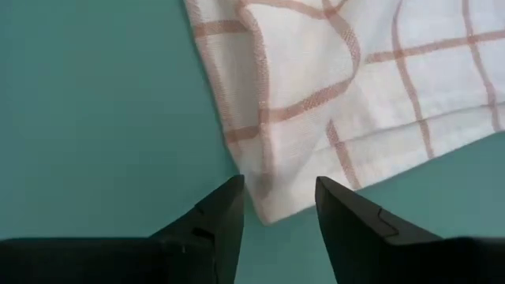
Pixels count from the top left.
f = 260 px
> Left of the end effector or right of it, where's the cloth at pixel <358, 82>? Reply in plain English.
Looks like right.
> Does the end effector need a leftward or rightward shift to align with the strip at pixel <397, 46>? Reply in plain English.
The strip at pixel <397, 46>? right.
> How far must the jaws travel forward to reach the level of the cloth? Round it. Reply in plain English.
Roughly 0.07 m.
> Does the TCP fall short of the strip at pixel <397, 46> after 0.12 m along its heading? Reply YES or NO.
NO
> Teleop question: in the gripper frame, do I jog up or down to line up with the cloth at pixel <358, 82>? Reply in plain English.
You'd move up.
